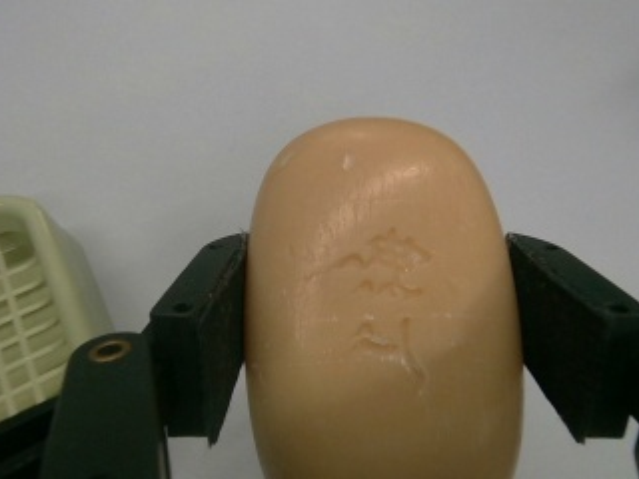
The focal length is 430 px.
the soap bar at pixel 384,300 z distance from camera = 7.5 centimeters.
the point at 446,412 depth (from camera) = 7.2 centimeters.
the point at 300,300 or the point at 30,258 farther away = The point at 30,258.
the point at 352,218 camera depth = 7.9 centimeters.
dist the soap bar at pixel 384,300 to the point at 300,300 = 1.5 centimeters.
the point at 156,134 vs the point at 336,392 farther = The point at 156,134.
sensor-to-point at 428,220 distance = 8.0 centimeters.
